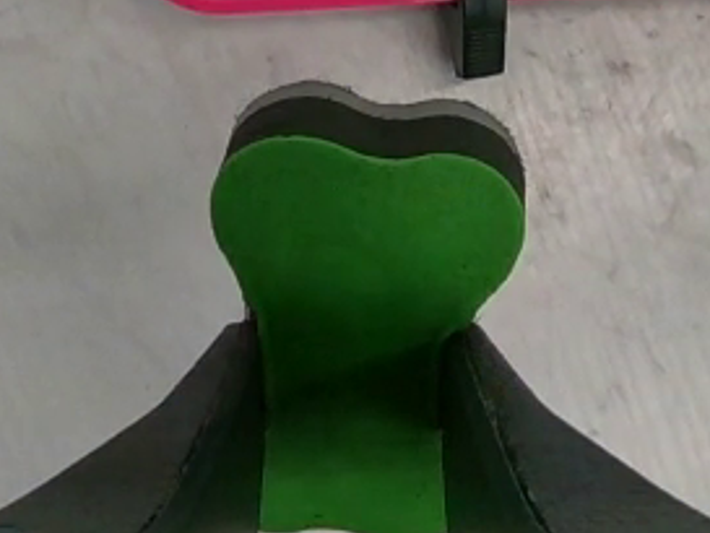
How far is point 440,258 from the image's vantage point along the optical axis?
134 mm

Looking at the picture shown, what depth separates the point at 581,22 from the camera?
32.4 cm

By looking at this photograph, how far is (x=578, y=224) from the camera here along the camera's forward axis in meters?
0.329

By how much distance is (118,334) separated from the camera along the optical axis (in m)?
0.322

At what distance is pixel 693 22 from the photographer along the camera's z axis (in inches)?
12.85

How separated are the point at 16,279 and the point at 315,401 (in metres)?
0.199

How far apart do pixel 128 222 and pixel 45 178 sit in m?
0.029

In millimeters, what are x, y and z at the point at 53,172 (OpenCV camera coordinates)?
(-94, -29, 317)

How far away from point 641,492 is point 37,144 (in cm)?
26.6

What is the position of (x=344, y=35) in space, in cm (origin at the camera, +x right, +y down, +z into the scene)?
(-0.3, -7.3, 31.9)

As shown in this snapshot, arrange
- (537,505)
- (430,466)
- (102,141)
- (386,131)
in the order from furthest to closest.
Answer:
(102,141), (430,466), (386,131), (537,505)

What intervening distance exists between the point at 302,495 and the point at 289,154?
0.056 meters

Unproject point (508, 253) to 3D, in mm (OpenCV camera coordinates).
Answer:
(20, -2, 134)

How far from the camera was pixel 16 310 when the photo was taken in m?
0.319

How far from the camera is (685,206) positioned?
1.085 feet

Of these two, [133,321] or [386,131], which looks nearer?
[386,131]

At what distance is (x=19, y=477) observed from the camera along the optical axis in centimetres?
32.3

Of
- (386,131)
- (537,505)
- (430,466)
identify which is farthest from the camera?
(430,466)

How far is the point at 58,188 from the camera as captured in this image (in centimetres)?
31.7

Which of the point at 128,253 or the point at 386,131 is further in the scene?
the point at 128,253

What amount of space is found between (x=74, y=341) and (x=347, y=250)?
0.685 ft

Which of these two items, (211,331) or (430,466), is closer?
(430,466)

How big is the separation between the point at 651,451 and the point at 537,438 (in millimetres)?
253
